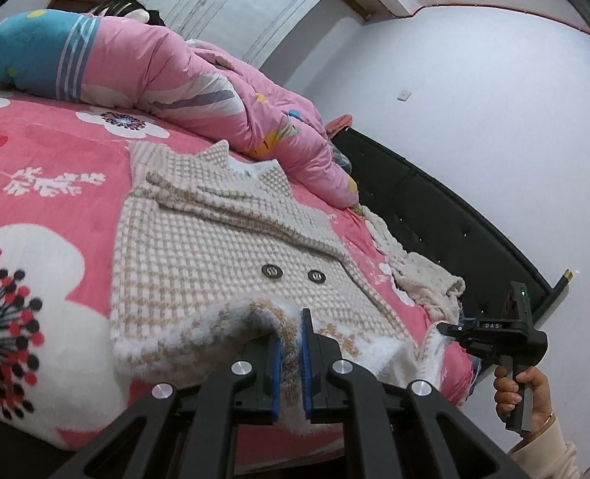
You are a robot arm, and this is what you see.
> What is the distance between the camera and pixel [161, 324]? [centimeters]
Roughly 16.9 cm.
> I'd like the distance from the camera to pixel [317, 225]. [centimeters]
55.1 cm.
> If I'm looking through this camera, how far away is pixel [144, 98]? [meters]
Pixel [144, 98] sits about 0.575 m away.
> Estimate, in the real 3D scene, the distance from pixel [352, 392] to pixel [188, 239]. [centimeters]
roughly 25.3 cm
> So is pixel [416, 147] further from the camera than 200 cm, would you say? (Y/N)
N
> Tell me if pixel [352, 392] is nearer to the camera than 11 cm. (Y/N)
Y
